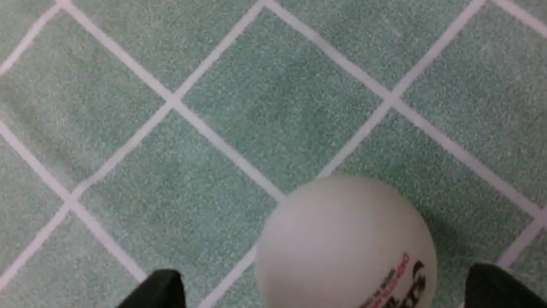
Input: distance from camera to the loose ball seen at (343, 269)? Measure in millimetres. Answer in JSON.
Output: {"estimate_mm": 121}
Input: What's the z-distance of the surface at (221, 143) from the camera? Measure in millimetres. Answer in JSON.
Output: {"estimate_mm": 176}
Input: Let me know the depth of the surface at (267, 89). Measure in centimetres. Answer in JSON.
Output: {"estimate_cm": 17.6}
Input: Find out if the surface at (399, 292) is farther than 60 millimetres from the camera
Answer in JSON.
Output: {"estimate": true}
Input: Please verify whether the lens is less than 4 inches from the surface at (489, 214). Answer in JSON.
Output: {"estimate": false}
